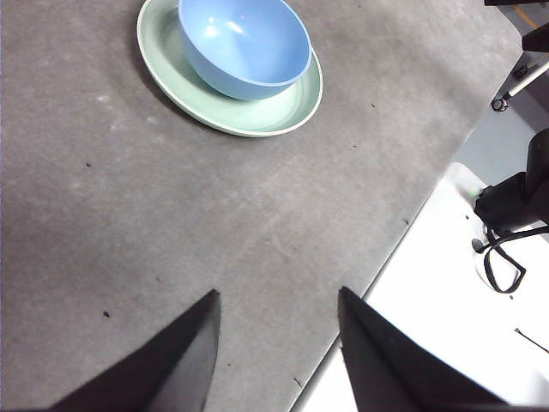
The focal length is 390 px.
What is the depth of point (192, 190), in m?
0.350
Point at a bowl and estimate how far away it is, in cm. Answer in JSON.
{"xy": [249, 47], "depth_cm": 44.3}
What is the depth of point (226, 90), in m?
0.376
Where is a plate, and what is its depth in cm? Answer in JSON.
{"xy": [277, 115], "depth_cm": 42.6}
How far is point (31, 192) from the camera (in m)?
0.292
